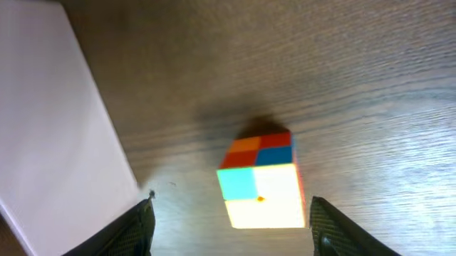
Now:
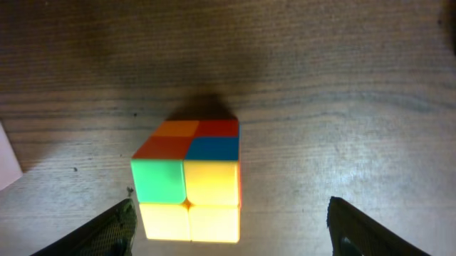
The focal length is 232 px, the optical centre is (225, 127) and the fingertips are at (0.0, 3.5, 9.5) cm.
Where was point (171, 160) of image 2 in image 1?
[244, 168]
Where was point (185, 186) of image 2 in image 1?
[256, 186]
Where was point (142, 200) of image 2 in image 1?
[227, 199]
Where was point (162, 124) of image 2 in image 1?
[233, 142]
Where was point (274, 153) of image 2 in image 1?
[327, 155]
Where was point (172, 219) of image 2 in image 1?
[250, 211]
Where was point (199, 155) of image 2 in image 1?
[263, 162]
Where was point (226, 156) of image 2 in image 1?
[284, 161]
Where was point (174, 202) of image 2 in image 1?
[250, 198]
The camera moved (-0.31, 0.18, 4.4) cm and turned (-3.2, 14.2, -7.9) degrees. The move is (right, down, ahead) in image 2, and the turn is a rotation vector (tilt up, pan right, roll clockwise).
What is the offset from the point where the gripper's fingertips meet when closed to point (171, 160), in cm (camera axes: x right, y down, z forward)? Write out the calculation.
Same point in image 1: (244, 168)
Lens distortion: small, but the parallax is too slight for a reliable depth
Estimated depth: about 10.7 cm
Right of the camera = (x - centre x) * depth / focal length = (171 - 225) * 10.7 / 232 = -2.5 cm
Down from the camera = (y - centre y) * depth / focal length = (160 - 127) * 10.7 / 232 = 1.5 cm
From the fingertips = (right, down, depth) - fingertips = (-2.5, 1.5, 10.7) - (0.0, 3.5, 9.5) = (-2.5, -2.0, 1.2) cm
Between the fingers? no
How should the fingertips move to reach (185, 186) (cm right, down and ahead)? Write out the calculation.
Same point in image 1: (256, 186)
Lens distortion: small
With the camera's turn undone = (256, 186) rotated by (3.2, -14.2, 7.9) degrees = (191, 172)
Parallax in y = 172 - 186 = -14 px
Pixels from centre = 172 - 127 = 45 px
Depth = (focal length * move down - pixels from centre * move ahead) / parallax = (232 * 0.18 - 45 * 4.4) / (-14) = (41.76 - 198) / (-14) = -156.24 / (-14) = 11.2 cm
Right of the camera = (x - centre x) * depth / focal length = (185 - 225) * 11.2 / 232 = -1.9 cm
Down from the camera = (y - centre y) * depth / focal length = (186 - 127) * 11.2 / 232 = 2.8 cm
From the fingertips = (right, down, depth) - fingertips = (-1.9, 2.8, 11.2) - (0.0, 3.5, 9.5) = (-1.9, -0.7, 1.7) cm
Between the fingers? no
